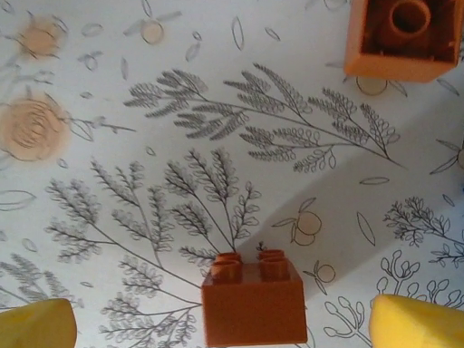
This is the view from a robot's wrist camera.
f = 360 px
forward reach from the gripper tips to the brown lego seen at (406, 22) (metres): 0.062
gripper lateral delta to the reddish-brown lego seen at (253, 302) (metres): 0.010 to the right
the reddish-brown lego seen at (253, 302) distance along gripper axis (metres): 0.012
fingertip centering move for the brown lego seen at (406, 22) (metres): 0.064 to the right, then 0.070 up
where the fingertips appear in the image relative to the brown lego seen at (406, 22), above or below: below
